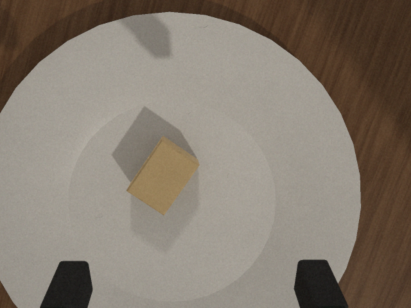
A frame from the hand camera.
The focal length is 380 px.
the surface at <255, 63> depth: 21.4 cm.
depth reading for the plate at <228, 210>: 23.6 cm.
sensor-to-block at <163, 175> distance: 20.8 cm.
